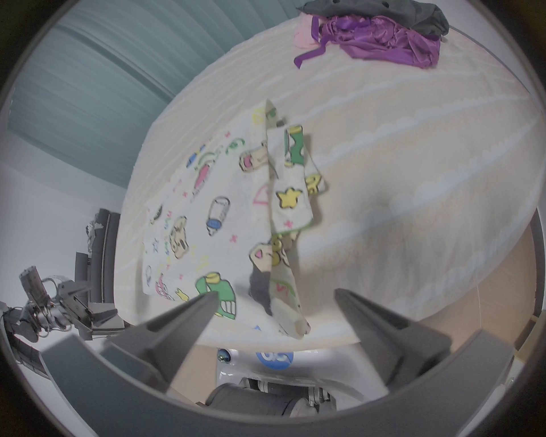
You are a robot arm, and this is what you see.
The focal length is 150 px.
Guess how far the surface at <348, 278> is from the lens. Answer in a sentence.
That's 4.2 inches.
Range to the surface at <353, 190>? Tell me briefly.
Roughly 4.8 inches from the viewpoint.
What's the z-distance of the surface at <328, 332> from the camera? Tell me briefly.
Approximately 4.0 inches.
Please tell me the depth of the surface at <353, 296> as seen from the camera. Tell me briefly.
Maybe 2.9 inches.
